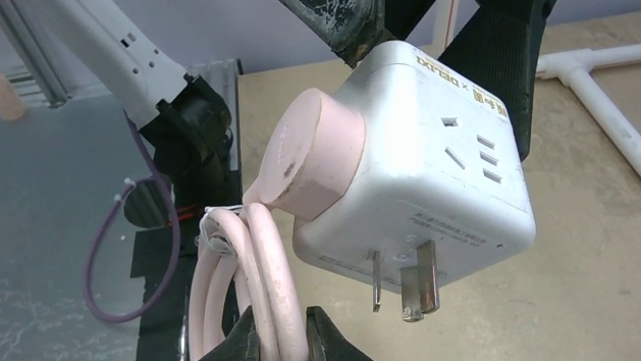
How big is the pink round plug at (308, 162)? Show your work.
Physical size ≈ 3.3 cm
Endpoints: (287, 211), (337, 101)
Size in the image = √((337 - 287)² + (211 - 101)²) = 121 px
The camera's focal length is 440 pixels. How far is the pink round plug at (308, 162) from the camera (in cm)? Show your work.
Distance from the camera = focal length × physical size / size in the image = 440 × 3.3 / 121 = 12.0 cm
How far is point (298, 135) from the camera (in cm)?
12.3
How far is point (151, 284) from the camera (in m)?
0.49
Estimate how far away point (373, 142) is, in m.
0.12
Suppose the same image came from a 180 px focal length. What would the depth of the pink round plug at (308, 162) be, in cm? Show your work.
Distance from the camera = focal length × physical size / size in the image = 180 × 3.3 / 121 = 4.9 cm
